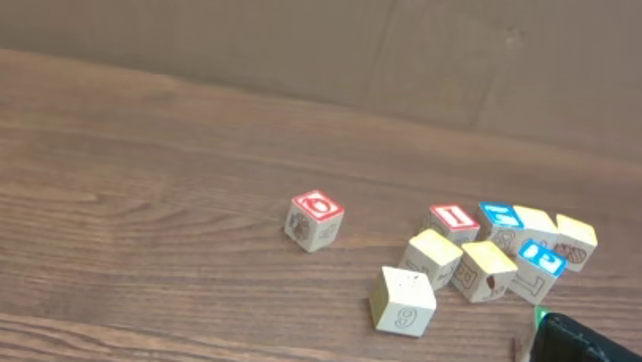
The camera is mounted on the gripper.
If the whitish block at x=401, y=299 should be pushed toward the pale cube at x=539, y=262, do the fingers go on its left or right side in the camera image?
left

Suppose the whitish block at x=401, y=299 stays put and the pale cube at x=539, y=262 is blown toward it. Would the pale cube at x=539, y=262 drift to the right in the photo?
no

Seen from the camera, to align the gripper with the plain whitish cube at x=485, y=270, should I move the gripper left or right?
right

